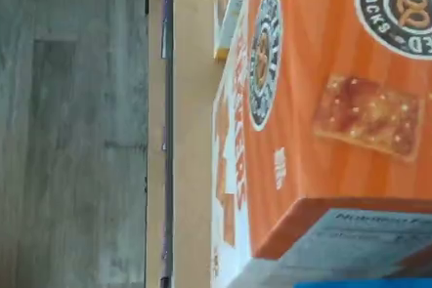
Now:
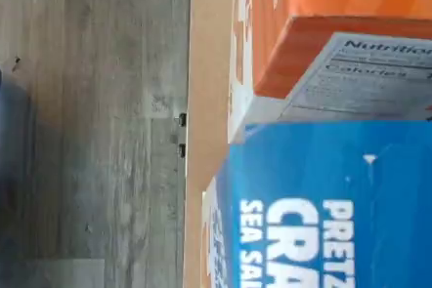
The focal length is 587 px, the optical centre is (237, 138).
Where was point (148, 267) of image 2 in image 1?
out of view
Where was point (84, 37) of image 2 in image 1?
[42, 205]
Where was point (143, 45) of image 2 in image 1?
[101, 211]
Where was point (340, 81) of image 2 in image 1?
[328, 244]
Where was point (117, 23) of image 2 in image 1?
[76, 191]
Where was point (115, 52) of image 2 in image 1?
[73, 218]
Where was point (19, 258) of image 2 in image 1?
out of view
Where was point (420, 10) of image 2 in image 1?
[393, 192]
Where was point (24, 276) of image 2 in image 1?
out of view
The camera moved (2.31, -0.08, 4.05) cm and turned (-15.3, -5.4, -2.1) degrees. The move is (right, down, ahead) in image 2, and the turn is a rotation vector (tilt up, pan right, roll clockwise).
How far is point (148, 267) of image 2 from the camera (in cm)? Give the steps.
In image 1: out of view, so can't triangulate
Estimated depth ~ 100.8 cm
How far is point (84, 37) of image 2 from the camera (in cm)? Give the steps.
In image 1: (42, 205)
Lens distortion: small
Corrected for the turn = (42, 205) rotated by (15.3, 5.4, 2.1) degrees = (102, 41)
Shift in x = 102 - 84 = 18 px
Pixels from centre = 102 - 237 = -135 px
Depth = (focal length * move right - pixels from centre * move ahead) / shift = (587 * 2.31 - (-135) * 4.05) / 18 = (1355.97 - (-546.75)) / 18 = 1902.72 / 18 = 105.7 cm
